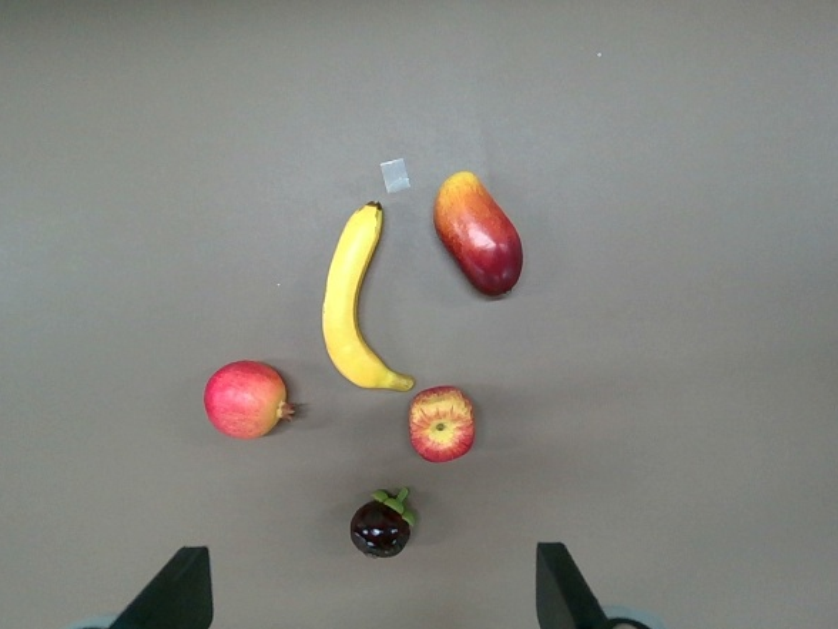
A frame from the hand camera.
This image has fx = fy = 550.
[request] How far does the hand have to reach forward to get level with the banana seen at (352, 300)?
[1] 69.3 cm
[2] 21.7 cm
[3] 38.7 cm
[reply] 3
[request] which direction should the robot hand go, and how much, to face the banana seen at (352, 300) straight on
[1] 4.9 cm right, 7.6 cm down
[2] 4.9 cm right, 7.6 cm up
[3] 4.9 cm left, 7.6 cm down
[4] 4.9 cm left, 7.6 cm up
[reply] 4
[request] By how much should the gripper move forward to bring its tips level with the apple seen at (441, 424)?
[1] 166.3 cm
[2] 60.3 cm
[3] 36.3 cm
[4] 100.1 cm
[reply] 3
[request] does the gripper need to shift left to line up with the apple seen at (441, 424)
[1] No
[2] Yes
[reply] 1
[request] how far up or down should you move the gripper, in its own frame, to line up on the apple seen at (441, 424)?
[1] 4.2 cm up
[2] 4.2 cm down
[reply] 2
